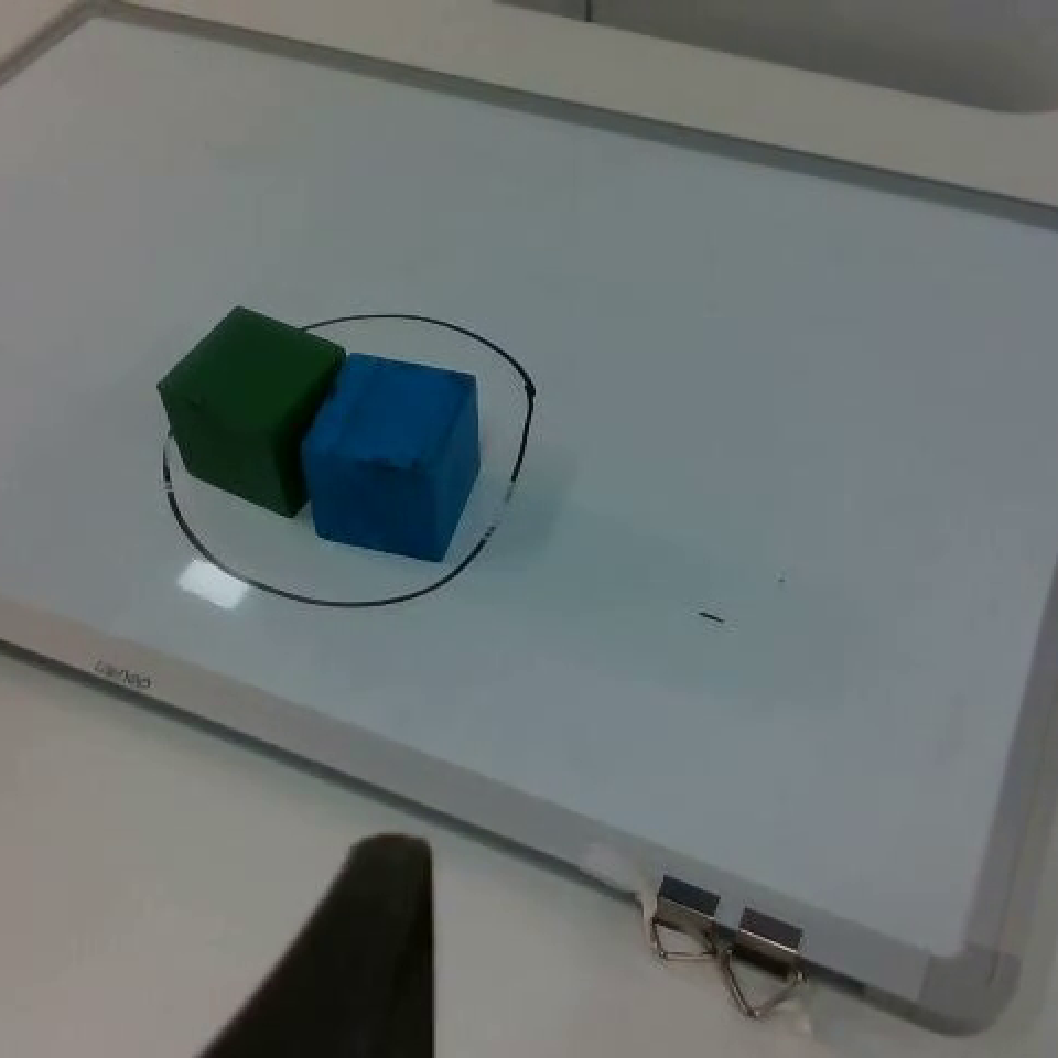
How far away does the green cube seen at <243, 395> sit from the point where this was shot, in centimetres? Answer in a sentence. Looking through the camera, the green cube seen at <243, 395> is about 47.3 cm away.
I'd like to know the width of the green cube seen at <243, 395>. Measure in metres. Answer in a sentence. The estimated width of the green cube seen at <243, 395> is 0.055 m.
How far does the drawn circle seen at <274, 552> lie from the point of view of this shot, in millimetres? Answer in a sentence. Looking through the camera, the drawn circle seen at <274, 552> is about 491 mm away.
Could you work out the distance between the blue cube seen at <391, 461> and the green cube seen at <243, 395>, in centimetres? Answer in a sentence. The green cube seen at <243, 395> lies at a distance from the blue cube seen at <391, 461> of about 6.4 cm.
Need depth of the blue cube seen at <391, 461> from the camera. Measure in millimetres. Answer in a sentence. The estimated depth of the blue cube seen at <391, 461> from the camera is 449 mm.
